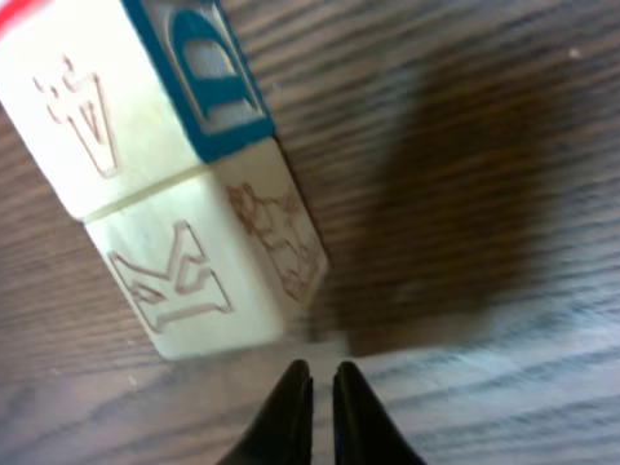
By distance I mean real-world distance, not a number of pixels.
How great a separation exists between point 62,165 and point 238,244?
0.107 ft

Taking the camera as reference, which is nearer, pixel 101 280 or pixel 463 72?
pixel 463 72

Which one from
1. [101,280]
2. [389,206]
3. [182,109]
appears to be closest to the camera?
[182,109]

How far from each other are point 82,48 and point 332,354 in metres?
0.08

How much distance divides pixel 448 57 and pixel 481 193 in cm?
2.6

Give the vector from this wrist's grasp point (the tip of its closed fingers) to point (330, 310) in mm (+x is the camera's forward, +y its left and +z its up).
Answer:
(8, -3, 15)

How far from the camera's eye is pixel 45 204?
118mm

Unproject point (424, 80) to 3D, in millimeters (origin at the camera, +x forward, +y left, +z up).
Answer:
(77, -21, 28)

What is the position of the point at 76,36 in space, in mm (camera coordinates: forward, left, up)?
(61, 34, 29)

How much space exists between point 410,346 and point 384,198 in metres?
0.04

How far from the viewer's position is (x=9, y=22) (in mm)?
64

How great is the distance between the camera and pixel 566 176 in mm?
76

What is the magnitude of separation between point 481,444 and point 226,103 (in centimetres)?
10.0

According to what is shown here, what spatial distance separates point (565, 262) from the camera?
0.08 meters

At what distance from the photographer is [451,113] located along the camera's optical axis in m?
0.08

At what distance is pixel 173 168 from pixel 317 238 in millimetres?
38

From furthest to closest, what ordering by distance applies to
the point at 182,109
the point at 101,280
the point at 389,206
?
the point at 101,280 → the point at 389,206 → the point at 182,109

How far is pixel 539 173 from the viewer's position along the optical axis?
3.03 inches

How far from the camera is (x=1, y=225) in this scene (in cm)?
12.7

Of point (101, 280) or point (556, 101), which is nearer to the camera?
point (556, 101)

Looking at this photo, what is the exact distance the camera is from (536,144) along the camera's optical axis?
0.247ft

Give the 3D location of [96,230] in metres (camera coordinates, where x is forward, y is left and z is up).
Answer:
(0.074, 0.037, 0.000)

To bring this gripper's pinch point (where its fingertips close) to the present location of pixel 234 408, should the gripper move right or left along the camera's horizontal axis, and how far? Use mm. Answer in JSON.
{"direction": "left", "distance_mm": 25}

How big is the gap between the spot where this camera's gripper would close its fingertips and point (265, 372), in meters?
0.03

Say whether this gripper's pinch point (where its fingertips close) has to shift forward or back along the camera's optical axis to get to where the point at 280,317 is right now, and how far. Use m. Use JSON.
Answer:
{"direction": "back", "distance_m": 0.023}

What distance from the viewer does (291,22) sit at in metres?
0.08

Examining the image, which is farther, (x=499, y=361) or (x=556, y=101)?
(x=499, y=361)
